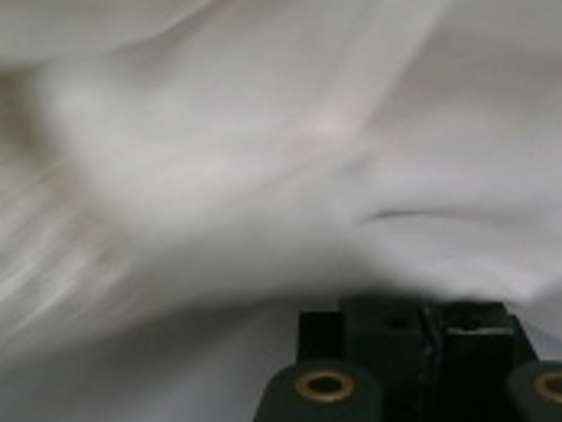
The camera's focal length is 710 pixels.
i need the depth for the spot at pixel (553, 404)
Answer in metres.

0.071 m

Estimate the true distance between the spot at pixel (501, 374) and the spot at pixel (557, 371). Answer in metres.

0.009 m

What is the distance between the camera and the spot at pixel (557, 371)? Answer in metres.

0.076 m

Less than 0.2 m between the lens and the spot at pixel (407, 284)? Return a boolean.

true

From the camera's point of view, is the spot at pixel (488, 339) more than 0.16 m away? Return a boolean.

false

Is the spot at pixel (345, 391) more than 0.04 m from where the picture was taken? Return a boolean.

true

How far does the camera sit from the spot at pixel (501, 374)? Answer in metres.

0.084 m

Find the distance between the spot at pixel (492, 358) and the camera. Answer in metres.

0.084 m

